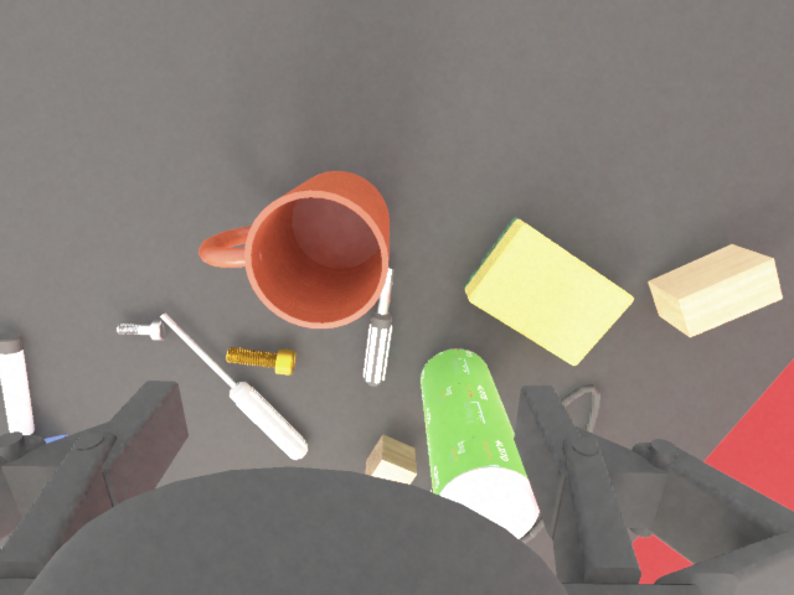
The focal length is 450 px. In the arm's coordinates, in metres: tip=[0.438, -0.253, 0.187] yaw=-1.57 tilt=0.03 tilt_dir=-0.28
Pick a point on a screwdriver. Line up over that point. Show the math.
Screwdriver: pixel (380, 336)
Spot straight below the gripper: (377, 229)
Offset right in the image: about 0.003 m
Offset up in the image: about -0.075 m
Image right, in the arm's axes = (cos(yaw), sin(yaw)) = (cos(-1.57), sin(-1.57)) = (0.001, -1.000)
Image up, in the arm's axes = (-sin(yaw), cos(yaw)) = (1.000, 0.001)
Move = offset right * image right + offset up * image up = 0.003 * (0.001, -1.000) + (-0.075) * (1.000, 0.001) = (-0.075, -0.003) m
Target = tip + move = (0.438, -0.253) + (-0.075, -0.003) = (0.363, -0.256) m
Length of the move = sqrt((-0.075)^2 + (-0.003)^2) = 0.075 m
Lined up before moving (within 0.02 m)? 0.075 >= 0.02, so no
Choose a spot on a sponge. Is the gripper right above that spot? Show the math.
Sponge: pixel (545, 293)
Spot straight below the gripper: (377, 229)
Offset right in the image: about 0.112 m
Offset up in the image: about -0.035 m
Image right, in the arm's axes = (cos(yaw), sin(yaw)) = (cos(-1.57), sin(-1.57)) = (0.001, -1.000)
Image up, in the arm's axes = (-sin(yaw), cos(yaw)) = (1.000, 0.001)
Move = offset right * image right + offset up * image up = 0.112 * (0.001, -1.000) + (-0.035) * (1.000, 0.001) = (-0.035, -0.112) m
Target = tip + move = (0.438, -0.253) + (-0.035, -0.112) = (0.403, -0.365) m
Length of the move = sqrt((-0.035)^2 + (-0.112)^2) = 0.117 m
Lined up (within 0.02 m)? 0.117 >= 0.02, so no
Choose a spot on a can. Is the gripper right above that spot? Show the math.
Can: pixel (474, 441)
Spot straight below the gripper: (377, 229)
Offset right in the image: about 0.055 m
Offset up in the image: about -0.090 m
Image right, in the arm's axes = (cos(yaw), sin(yaw)) = (cos(-1.57), sin(-1.57)) = (0.001, -1.000)
Image up, in the arm's axes = (-sin(yaw), cos(yaw)) = (1.000, 0.001)
Move = offset right * image right + offset up * image up = 0.055 * (0.001, -1.000) + (-0.090) * (1.000, 0.001) = (-0.090, -0.055) m
Target = tip + move = (0.438, -0.253) + (-0.090, -0.055) = (0.348, -0.308) m
Length of the move = sqrt((-0.090)^2 + (-0.055)^2) = 0.105 m
Lined up (within 0.02 m)? 0.105 >= 0.02, so no
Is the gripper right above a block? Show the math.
Block: pixel (392, 460)
Spot straight below the gripper: (377, 229)
Offset right in the image: about 0.014 m
Offset up in the image: about -0.175 m
Image right, in the arm's axes = (cos(yaw), sin(yaw)) = (cos(-1.57), sin(-1.57)) = (0.001, -1.000)
Image up, in the arm's axes = (-sin(yaw), cos(yaw)) = (1.000, 0.001)
Move = offset right * image right + offset up * image up = 0.014 * (0.001, -1.000) + (-0.175) * (1.000, 0.001) = (-0.175, -0.014) m
Target = tip + move = (0.438, -0.253) + (-0.175, -0.014) = (0.263, -0.267) m
Length of the move = sqrt((-0.175)^2 + (-0.014)^2) = 0.176 m
Lined up (within 0.02 m)? 0.176 >= 0.02, so no
